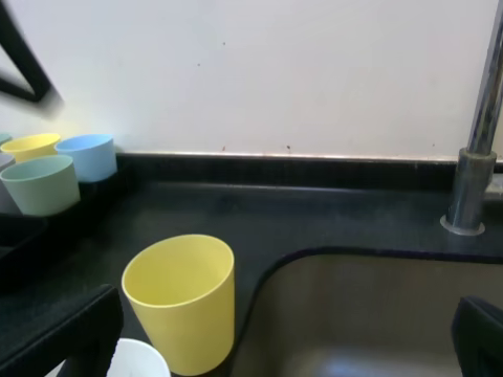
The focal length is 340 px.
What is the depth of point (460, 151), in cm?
39.0
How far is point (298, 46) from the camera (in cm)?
44.3
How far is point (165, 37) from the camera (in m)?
0.46
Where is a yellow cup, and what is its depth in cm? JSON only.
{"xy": [179, 273], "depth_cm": 27.0}
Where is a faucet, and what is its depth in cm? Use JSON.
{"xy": [479, 186], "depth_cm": 38.2}
